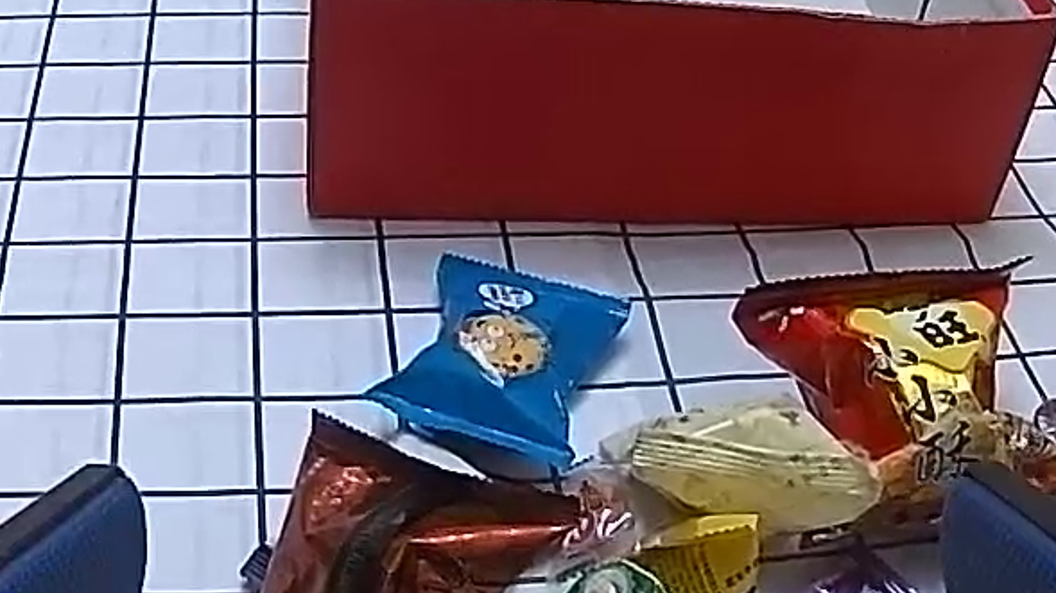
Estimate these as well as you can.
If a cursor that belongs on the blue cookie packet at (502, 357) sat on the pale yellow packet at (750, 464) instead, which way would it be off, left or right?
right
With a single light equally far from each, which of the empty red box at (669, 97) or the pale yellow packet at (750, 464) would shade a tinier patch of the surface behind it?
the pale yellow packet
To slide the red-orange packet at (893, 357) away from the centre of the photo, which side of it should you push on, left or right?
left
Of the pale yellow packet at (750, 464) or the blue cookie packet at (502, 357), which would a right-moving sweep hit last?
the pale yellow packet
